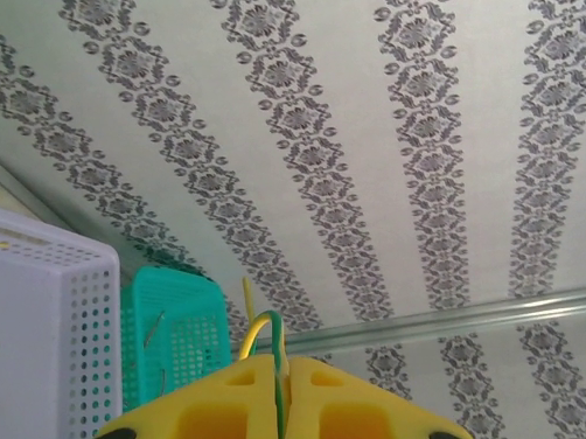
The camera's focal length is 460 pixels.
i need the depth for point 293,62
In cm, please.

45.2 centimetres.

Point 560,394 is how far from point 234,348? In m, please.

0.586 metres.

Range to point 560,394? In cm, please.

73.9 centimetres.

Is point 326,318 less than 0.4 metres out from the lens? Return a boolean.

False

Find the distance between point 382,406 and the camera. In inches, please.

2.8 inches.

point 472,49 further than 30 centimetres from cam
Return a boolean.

True

